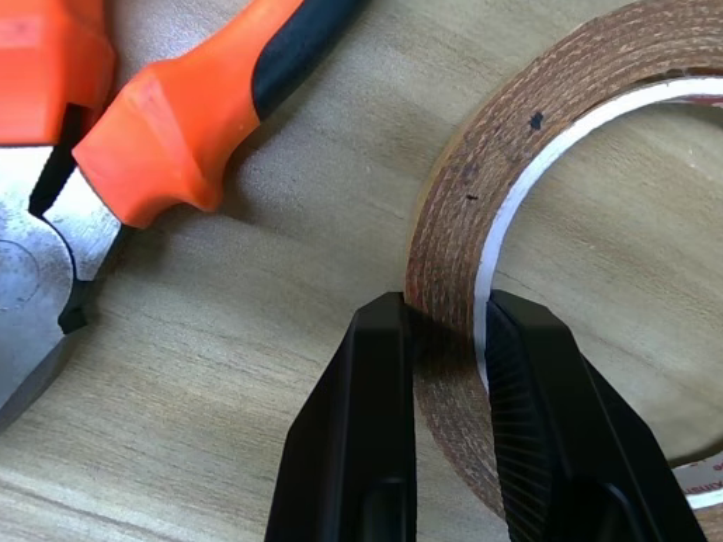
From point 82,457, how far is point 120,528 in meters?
0.017

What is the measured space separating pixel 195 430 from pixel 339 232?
4.7cm

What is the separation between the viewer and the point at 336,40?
9.1 cm

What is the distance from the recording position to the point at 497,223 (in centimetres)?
9.7

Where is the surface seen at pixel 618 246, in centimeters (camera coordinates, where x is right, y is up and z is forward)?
(5.3, 0.5, 11.0)

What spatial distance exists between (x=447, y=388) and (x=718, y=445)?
0.072 meters

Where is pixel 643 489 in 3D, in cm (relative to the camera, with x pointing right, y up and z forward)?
(3.1, -2.4, 5.9)

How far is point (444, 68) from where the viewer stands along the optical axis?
9.9 centimetres

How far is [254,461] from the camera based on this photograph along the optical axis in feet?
0.367

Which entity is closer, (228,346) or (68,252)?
(68,252)

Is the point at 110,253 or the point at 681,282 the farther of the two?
the point at 681,282

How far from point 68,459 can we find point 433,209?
8.4cm

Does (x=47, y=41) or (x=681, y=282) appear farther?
(x=681, y=282)

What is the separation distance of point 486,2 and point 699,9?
3.6cm

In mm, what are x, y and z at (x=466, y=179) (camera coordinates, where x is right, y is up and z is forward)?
(18, 16, 95)

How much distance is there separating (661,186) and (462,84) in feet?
0.152

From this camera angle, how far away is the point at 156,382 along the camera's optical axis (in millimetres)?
107

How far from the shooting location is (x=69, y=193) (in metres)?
0.085

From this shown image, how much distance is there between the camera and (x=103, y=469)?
0.110m

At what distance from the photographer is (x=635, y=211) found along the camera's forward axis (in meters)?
0.109

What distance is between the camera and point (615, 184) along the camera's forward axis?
0.107 metres
